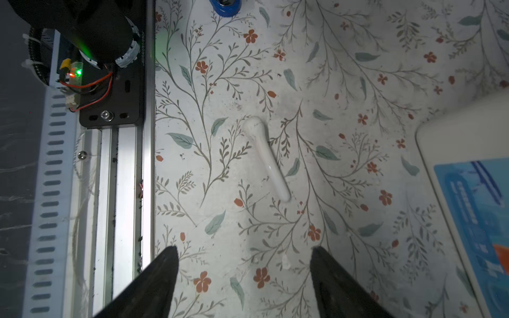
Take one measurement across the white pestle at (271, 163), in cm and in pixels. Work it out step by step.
Real size ≈ 10.4 cm
Endpoints: (249, 117), (289, 199)
Apparent size = √((289 − 249)² + (199 − 117)²) = 91 px
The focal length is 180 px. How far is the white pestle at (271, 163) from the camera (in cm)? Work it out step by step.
Depth = focal length × real size ÷ apparent size = 180 × 10.4 ÷ 91 = 20.6 cm
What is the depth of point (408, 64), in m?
0.243
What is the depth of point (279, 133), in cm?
22.1
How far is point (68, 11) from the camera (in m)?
0.144
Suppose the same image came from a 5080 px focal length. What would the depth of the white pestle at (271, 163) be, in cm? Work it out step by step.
Depth = focal length × real size ÷ apparent size = 5080 × 10.4 ÷ 91 = 580.6 cm
